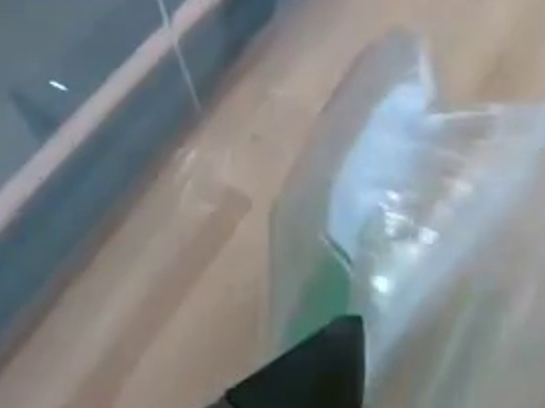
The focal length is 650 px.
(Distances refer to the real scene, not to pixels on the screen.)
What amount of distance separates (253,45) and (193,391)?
0.596 ft

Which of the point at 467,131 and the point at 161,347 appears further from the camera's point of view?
the point at 467,131

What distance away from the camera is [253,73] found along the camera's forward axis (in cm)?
35.1

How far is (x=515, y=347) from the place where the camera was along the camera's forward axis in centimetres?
28.8

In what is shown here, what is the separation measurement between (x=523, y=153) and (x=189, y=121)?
6.84 inches

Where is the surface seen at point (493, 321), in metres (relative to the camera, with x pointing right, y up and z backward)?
(0.104, -0.056, -0.294)

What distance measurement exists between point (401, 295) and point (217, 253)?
8.7 centimetres

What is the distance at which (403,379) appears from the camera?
0.28 m

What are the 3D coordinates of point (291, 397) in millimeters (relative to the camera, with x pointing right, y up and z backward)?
(2, -21, -72)

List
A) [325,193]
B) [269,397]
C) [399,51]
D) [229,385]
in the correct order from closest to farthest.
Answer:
[269,397], [229,385], [325,193], [399,51]

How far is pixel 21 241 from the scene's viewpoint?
308 millimetres

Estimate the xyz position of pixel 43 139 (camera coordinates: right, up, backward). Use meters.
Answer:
(-0.098, 0.028, -0.315)

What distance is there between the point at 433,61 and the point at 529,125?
65 mm

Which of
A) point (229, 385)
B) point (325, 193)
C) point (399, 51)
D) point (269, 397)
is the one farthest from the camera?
point (399, 51)

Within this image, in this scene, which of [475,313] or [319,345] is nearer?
[319,345]

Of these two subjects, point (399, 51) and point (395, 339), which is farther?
point (399, 51)

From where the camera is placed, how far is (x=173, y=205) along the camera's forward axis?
319 millimetres

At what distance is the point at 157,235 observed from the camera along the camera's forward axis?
1.025 feet

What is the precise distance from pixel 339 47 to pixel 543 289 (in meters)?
0.17

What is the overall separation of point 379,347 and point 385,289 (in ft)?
0.09

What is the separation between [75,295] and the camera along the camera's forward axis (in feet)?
0.99

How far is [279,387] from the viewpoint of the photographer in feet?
0.25

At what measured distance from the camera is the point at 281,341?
11.42 inches
